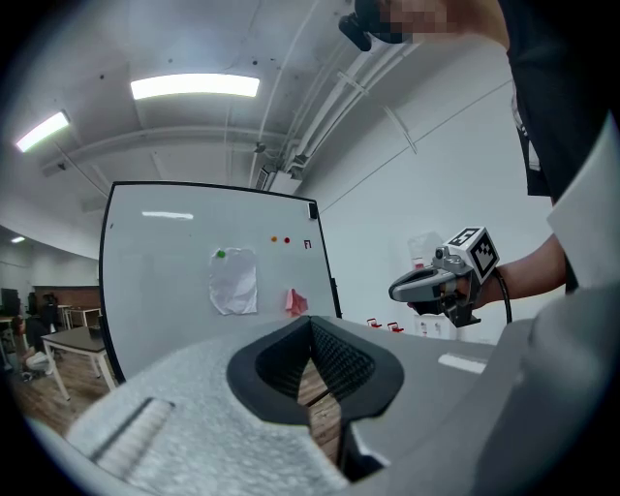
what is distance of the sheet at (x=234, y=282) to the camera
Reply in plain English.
In this image, the depth of the sheet at (x=234, y=282) is roughly 61.5 cm.

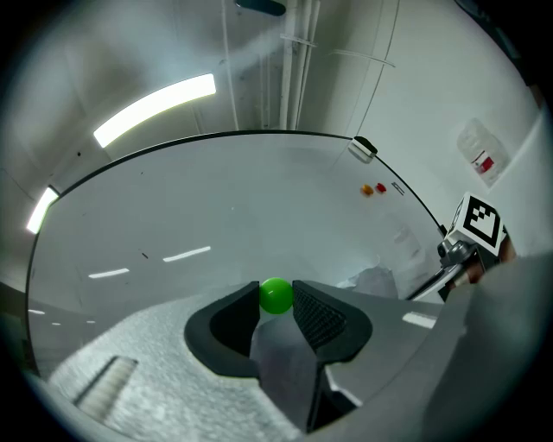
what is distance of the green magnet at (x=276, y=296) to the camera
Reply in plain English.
In this image, the depth of the green magnet at (x=276, y=296) is roughly 9.7 cm.

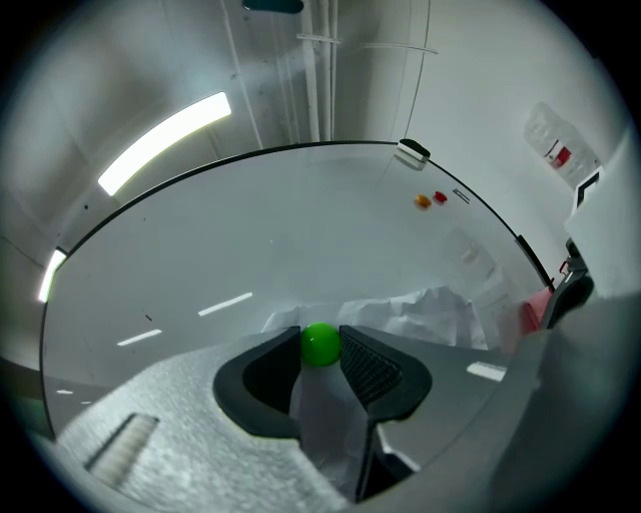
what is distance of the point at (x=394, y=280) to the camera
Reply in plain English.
In this image, the depth of the point at (x=394, y=280) is roughly 15.2 cm.

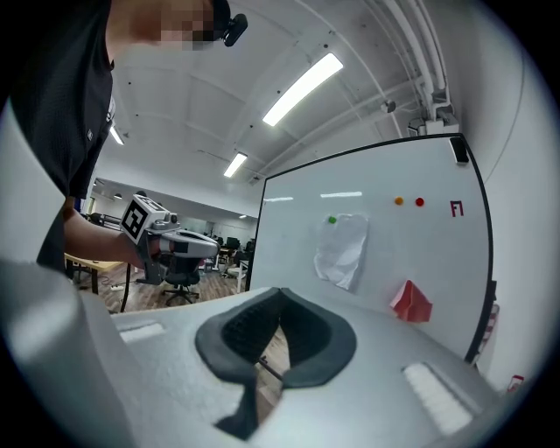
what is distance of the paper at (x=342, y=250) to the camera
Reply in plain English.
In this image, the depth of the paper at (x=342, y=250) is roughly 51.6 cm.

